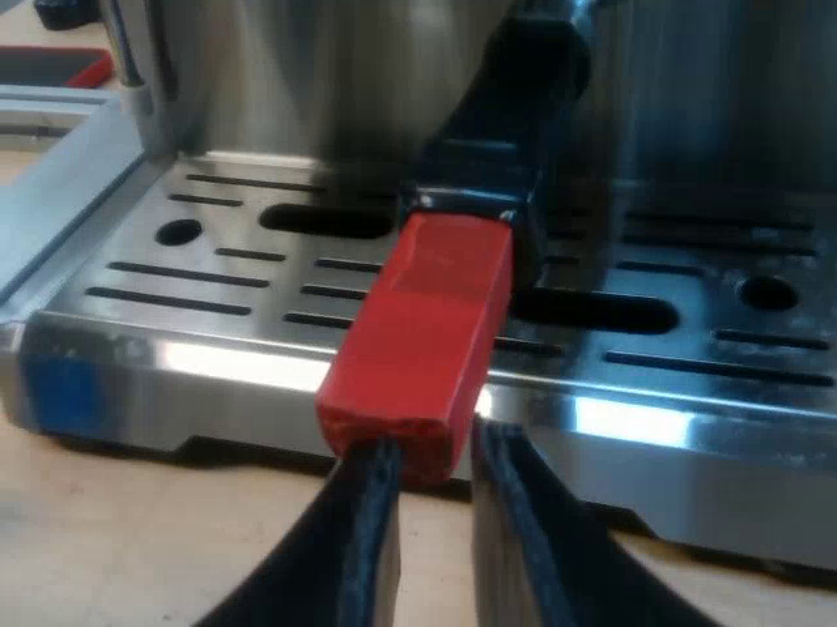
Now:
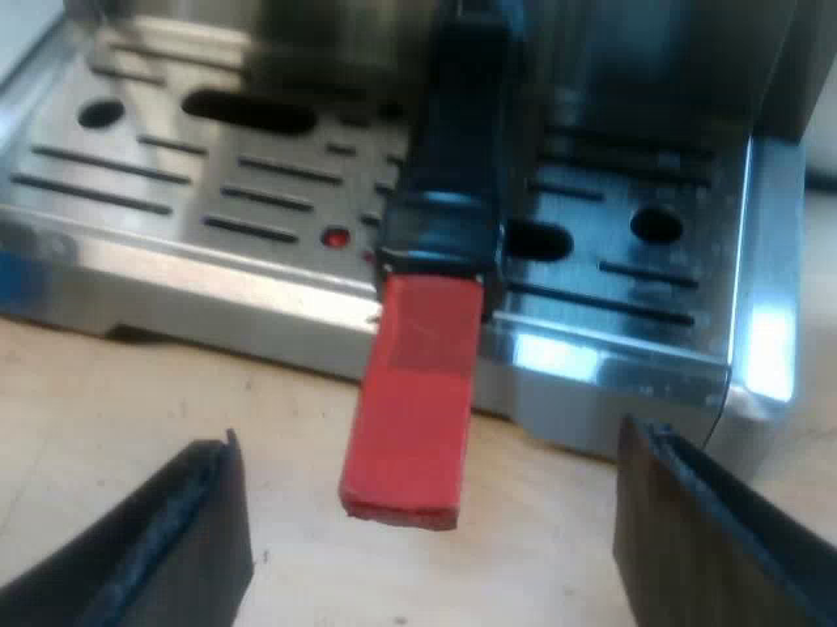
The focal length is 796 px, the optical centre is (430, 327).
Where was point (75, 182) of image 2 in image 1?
[152, 291]
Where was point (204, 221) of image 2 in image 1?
[283, 318]
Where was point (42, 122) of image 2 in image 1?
[120, 242]
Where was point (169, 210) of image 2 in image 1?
[248, 311]
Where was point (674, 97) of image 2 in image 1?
[758, 178]
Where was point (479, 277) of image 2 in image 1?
moved
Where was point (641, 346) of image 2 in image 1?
[779, 410]
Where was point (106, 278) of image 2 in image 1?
[182, 380]
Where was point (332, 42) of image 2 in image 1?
[404, 157]
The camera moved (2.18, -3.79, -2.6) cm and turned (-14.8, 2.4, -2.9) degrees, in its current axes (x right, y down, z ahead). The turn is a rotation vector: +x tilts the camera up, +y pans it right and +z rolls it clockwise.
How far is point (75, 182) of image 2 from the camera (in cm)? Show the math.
Same point in image 1: (152, 291)
Lens distortion: small
Without the rotation = (152, 291) rotated by (14.8, -2.4, 2.9) degrees = (107, 59)
Shift in y = 59 - 182 = -123 px
Pixels from centre = 59 - 327 = -268 px
Depth = (focal length × move down - pixels from centre × move ahead) / shift = (796 × (-3.79) - (-268) × (-2.6)) / (-123) = (-3016.84 - 696.8) / (-123) = -3713.64 / (-123) = 30.2 cm
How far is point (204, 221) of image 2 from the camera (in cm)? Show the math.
Same point in image 1: (283, 318)
Lens distortion: small
Without the rotation = (283, 318) rotated by (14.8, -2.4, 2.9) degrees = (248, 97)
Shift in y = 97 - 221 = -124 px
Pixels from centre = 97 - 327 = -230 px
Depth = (focal length × move down - pixels from centre × move ahead) / shift = (796 × (-3.79) - (-230) × (-2.6)) / (-124) = (-3016.84 - 598) / (-124) = -3614.84 / (-124) = 29.2 cm
